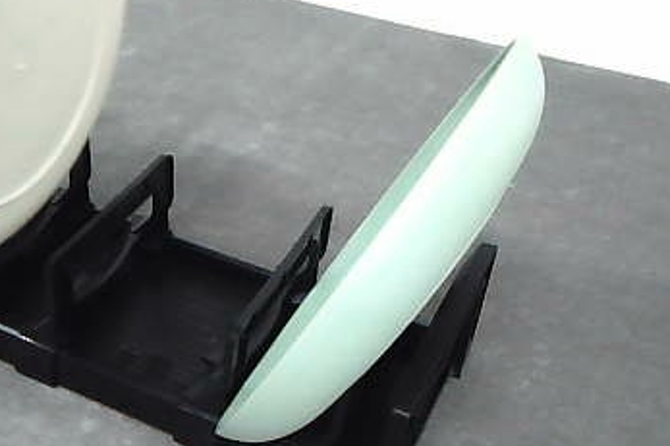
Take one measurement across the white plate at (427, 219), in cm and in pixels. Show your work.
Actual size ≈ 16.6 cm
Edges: (257, 441), (541, 72)
Size in the image = sqrt((541 - 257)^2 + (441 - 72)^2) = 466 px
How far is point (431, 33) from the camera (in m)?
0.721
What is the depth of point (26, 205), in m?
0.378
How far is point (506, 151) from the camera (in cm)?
28.5
